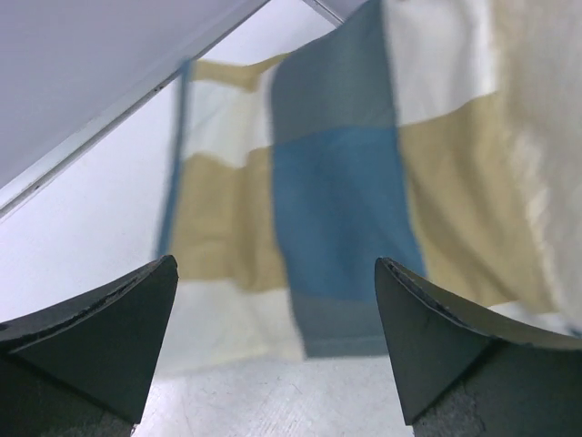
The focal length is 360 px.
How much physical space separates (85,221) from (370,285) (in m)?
0.347

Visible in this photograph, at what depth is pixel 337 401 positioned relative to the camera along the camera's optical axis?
46.0cm

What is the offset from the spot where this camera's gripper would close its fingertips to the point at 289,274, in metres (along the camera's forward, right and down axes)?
(0.260, 0.006, 0.042)

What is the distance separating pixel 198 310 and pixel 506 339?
39.3 cm

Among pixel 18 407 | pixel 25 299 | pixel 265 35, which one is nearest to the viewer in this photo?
pixel 18 407

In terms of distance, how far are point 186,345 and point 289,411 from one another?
152 millimetres

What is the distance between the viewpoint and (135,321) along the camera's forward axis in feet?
0.359

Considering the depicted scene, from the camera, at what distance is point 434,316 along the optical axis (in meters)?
0.088

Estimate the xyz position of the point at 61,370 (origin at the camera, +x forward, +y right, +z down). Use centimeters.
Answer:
(7.4, -4.8, 3.1)

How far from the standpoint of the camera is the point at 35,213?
42.3 centimetres

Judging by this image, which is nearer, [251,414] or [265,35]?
[251,414]

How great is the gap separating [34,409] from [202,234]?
37.0 cm

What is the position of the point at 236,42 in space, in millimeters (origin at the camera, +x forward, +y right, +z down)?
(584, -86, -296)

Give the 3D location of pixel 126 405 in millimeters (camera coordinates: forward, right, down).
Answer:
(103, -47, 53)

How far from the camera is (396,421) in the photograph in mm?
472

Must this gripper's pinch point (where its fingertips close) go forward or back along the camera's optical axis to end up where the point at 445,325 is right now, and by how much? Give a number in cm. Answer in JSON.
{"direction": "back", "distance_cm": 6.8}

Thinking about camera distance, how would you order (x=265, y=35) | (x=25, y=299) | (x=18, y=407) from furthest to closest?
(x=265, y=35), (x=25, y=299), (x=18, y=407)

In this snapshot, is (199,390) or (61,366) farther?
(199,390)

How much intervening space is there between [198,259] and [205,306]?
56mm

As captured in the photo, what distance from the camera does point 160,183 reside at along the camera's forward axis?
1.565 ft

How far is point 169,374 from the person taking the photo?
0.415 metres

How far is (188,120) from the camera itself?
1.652ft

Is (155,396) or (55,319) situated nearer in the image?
(55,319)

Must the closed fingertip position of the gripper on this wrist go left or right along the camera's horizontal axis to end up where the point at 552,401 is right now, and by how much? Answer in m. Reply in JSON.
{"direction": "right", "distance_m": 0.045}

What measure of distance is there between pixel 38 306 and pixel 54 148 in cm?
19.5

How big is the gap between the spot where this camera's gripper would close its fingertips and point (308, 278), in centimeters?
25.4

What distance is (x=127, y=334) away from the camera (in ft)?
0.342
